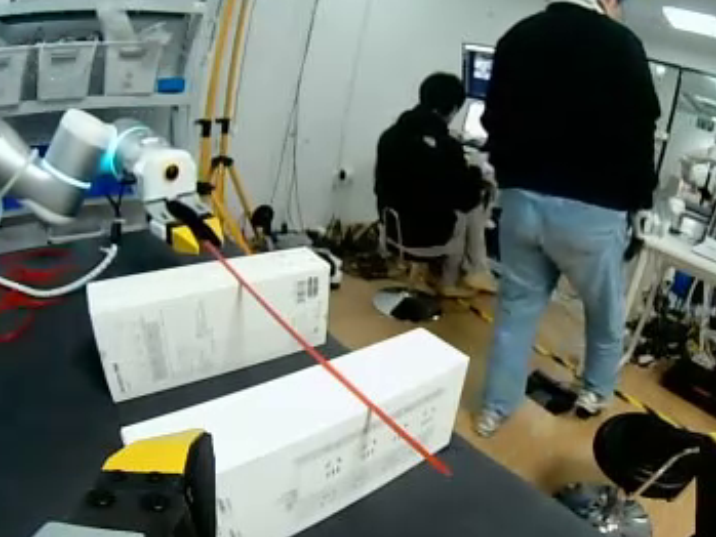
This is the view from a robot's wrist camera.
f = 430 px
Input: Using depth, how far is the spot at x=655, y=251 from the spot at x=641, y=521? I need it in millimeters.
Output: 1001
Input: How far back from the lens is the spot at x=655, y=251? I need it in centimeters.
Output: 134.8
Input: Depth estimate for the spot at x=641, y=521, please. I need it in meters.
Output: 0.956
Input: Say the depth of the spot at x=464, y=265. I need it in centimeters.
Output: 235.1
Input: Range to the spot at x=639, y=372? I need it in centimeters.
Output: 182.7
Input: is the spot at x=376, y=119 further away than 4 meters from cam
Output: No
